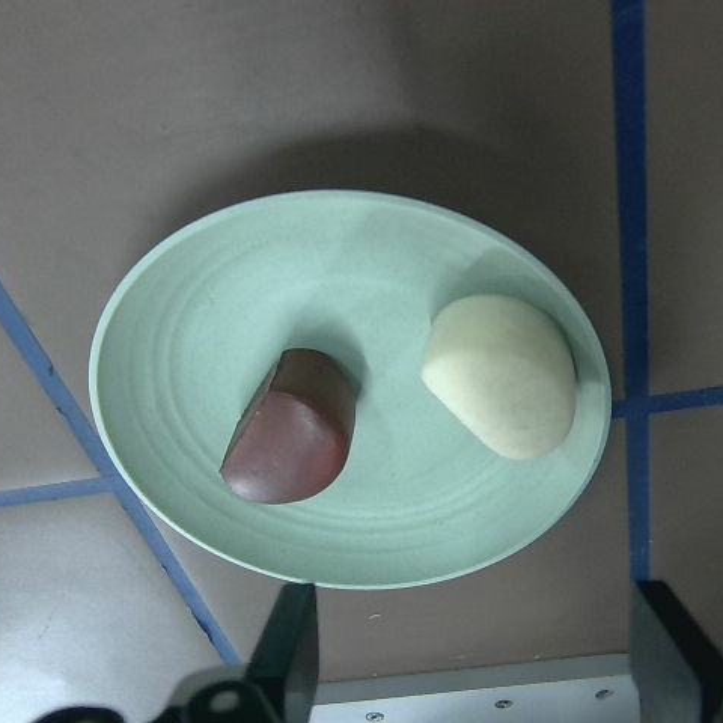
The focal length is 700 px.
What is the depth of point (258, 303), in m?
0.263
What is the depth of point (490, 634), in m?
0.397
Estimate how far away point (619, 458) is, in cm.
31.5
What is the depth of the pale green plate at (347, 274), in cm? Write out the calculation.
Physical size ≈ 19.2 cm
Opposite edges: (91, 390), (609, 390)
Size in pixels = 609 - 91 = 518 px
Distance from the camera = focal length * physical size / size in pixels = 700 * 19.2 / 518 = 25.9 cm
